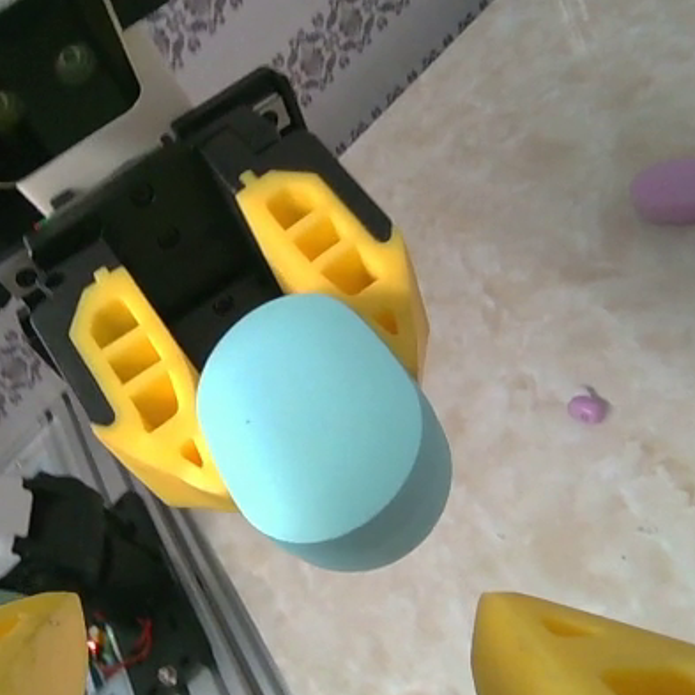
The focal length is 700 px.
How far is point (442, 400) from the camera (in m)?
0.521
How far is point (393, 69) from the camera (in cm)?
81.2
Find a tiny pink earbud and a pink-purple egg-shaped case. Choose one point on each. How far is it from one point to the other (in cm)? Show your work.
Tiny pink earbud: at (588, 405), depth ~ 44.1 cm
Pink-purple egg-shaped case: at (679, 191), depth ~ 46.8 cm
Offset in the image plane ~ 16.2 cm
Depth offset = 46.8 - 44.1 = 2.7 cm
Straight-line distance = sqrt(offset in the image plane**2 + depth offset**2) = sqrt(16.2**2 + 2.7**2) = 16.4 cm
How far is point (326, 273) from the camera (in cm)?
15.9
